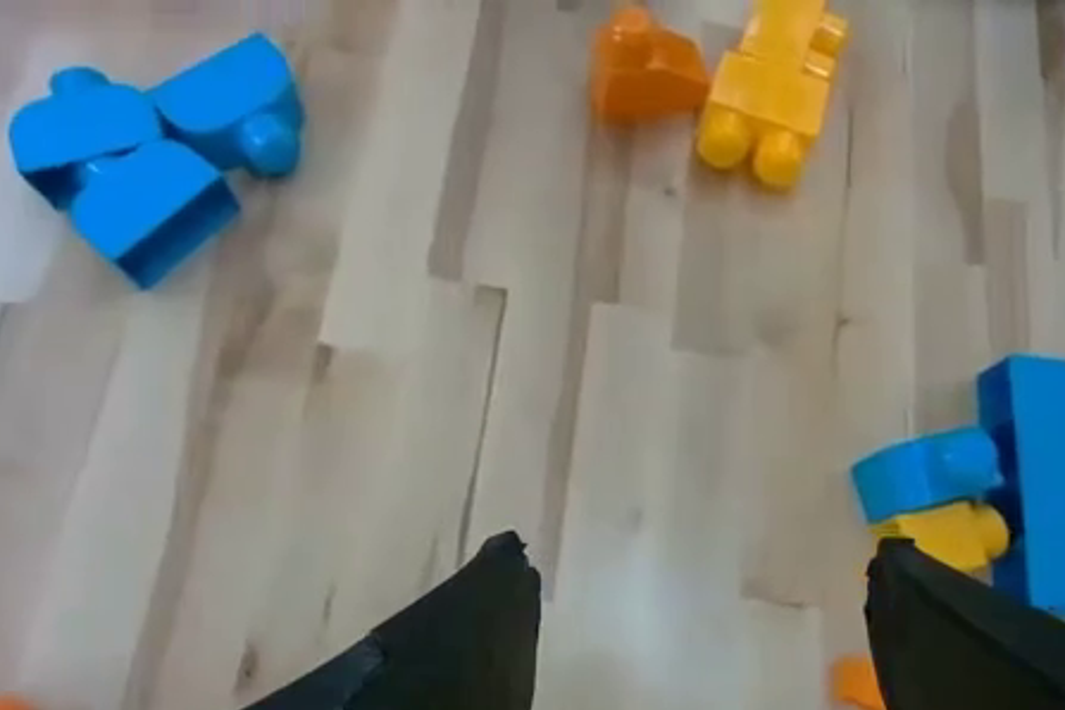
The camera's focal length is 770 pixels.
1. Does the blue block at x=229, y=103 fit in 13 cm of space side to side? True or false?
True.
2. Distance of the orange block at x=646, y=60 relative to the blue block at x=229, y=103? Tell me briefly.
About 20.9 cm.
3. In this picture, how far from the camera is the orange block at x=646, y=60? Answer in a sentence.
Its depth is about 40.3 cm.
